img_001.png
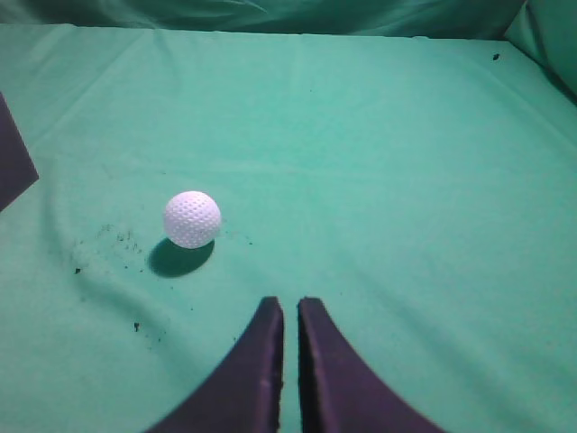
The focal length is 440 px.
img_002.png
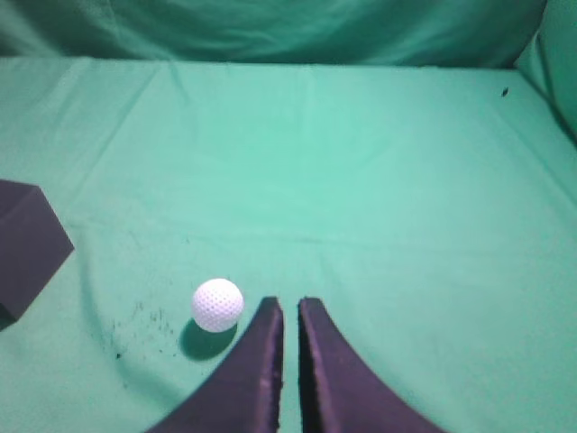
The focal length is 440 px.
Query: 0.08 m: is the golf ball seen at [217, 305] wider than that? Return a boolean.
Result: False
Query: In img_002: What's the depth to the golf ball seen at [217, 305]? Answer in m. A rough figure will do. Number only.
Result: 0.33
